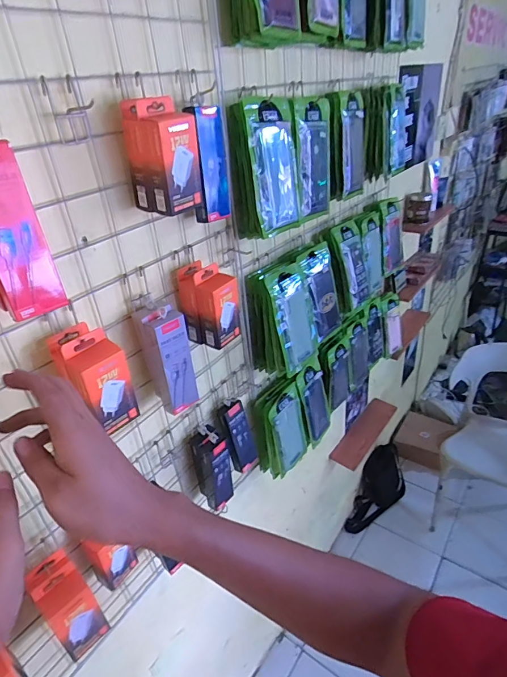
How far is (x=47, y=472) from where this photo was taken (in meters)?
0.296

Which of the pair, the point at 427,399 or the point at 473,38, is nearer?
the point at 473,38

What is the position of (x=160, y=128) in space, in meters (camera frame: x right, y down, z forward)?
(-0.104, -0.233, 0.460)

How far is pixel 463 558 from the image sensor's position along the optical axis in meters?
1.669

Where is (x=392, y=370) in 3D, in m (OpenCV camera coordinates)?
(0.655, 0.148, 1.951)

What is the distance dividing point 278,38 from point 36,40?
35.3 cm

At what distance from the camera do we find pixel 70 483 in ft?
0.930

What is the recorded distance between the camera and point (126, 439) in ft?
2.120

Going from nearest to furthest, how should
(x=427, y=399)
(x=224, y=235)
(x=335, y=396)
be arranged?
1. (x=224, y=235)
2. (x=335, y=396)
3. (x=427, y=399)

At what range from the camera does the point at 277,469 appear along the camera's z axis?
0.956m

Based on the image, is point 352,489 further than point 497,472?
Yes

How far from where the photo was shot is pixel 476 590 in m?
1.589

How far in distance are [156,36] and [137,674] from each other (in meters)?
1.134

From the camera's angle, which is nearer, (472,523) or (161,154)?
(161,154)

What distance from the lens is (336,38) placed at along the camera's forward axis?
29.85 inches

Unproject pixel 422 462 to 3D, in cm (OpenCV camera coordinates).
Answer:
(81.7, 59.5, 199.9)

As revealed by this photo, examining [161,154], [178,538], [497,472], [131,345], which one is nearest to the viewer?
[178,538]

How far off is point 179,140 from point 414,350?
76.79 inches

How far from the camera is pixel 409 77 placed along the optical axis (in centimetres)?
116.3

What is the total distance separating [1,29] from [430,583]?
204.6 centimetres

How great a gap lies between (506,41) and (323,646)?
96.74 inches

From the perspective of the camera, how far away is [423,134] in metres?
1.399

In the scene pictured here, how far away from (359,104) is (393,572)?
1.752 m
